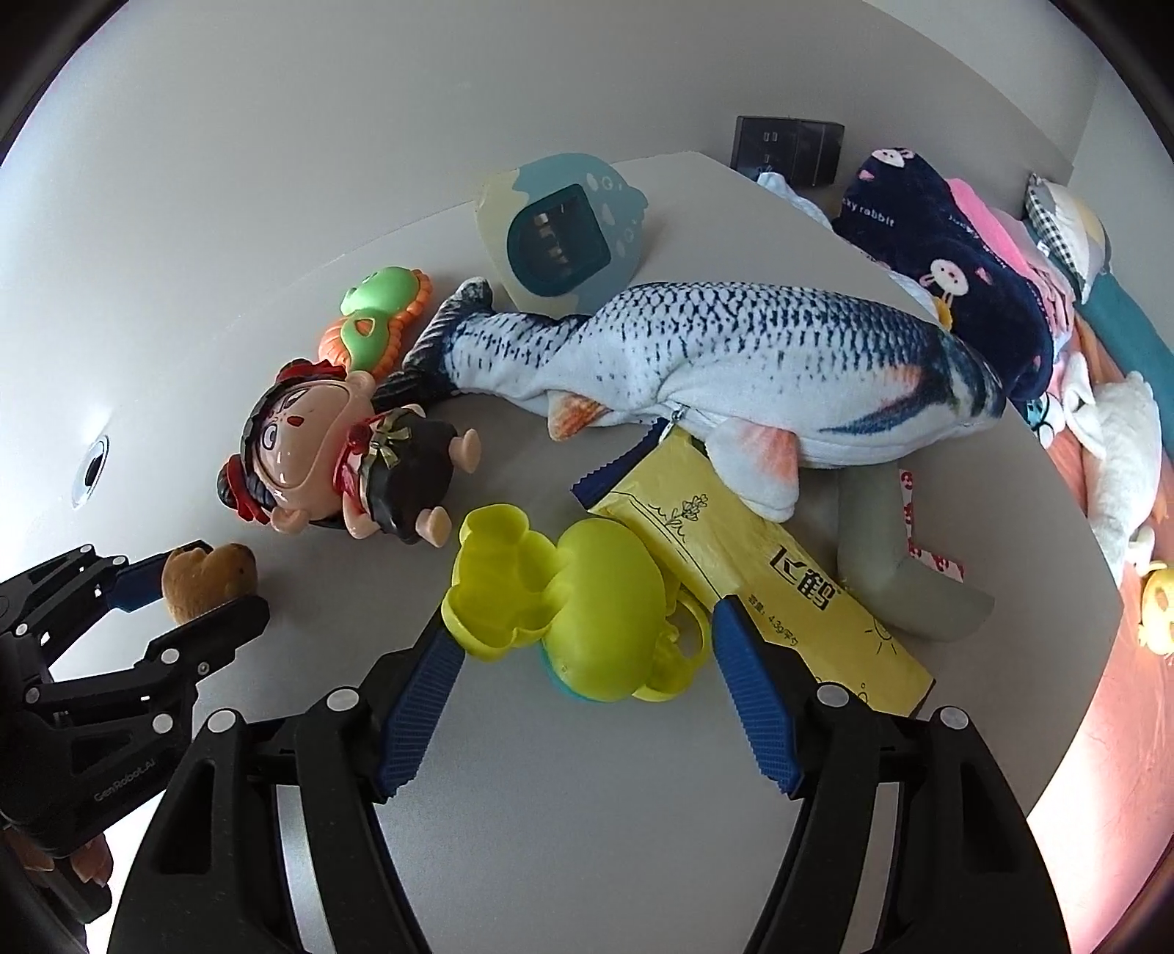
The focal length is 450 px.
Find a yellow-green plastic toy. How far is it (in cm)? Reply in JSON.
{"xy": [596, 601], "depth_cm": 11.1}
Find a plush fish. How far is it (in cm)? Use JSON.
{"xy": [784, 379], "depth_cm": 11.9}
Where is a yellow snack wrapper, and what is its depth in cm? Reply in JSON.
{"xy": [690, 521], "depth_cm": 13.1}
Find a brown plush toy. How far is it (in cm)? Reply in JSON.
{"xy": [230, 571], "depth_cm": 12.5}
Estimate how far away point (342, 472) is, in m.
0.13
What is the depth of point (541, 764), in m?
0.12
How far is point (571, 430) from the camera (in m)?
0.15
